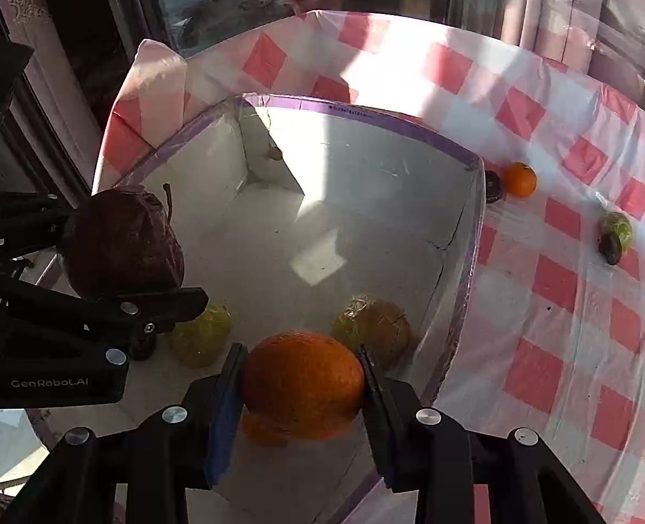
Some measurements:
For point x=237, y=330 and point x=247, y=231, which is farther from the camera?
point x=247, y=231

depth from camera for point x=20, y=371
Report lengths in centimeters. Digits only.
6.1

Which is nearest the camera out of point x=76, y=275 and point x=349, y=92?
point x=76, y=275

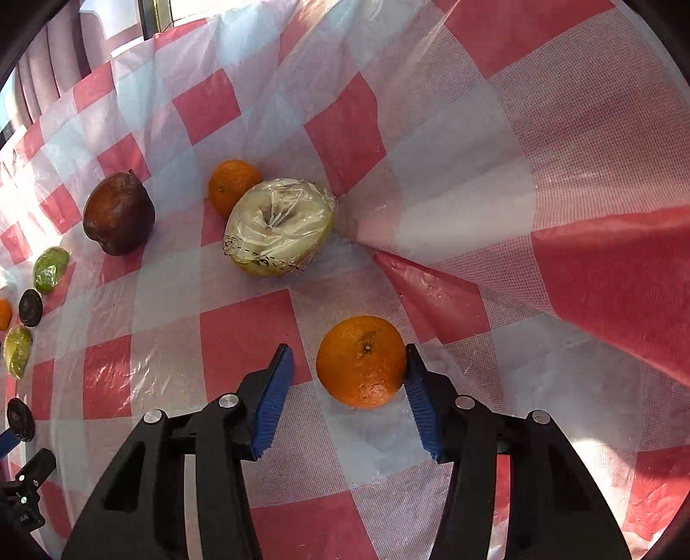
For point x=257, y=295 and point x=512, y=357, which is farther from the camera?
point x=257, y=295

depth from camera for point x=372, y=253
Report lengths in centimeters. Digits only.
14.7

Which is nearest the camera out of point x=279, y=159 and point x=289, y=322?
point x=289, y=322

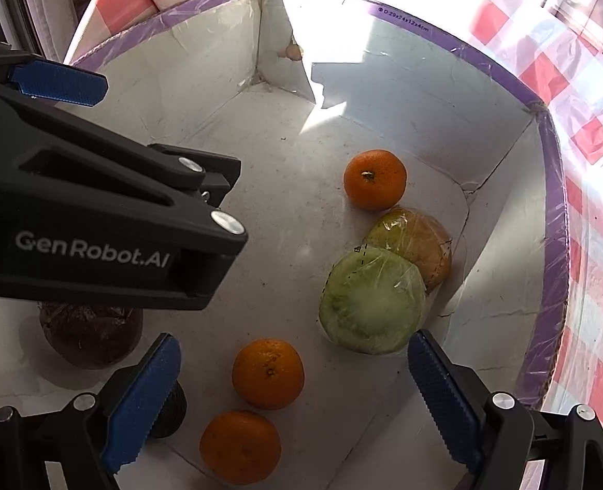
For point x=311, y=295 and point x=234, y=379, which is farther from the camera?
point x=311, y=295

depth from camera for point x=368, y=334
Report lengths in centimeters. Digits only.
16.2

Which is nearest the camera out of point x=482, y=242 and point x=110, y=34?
point x=110, y=34

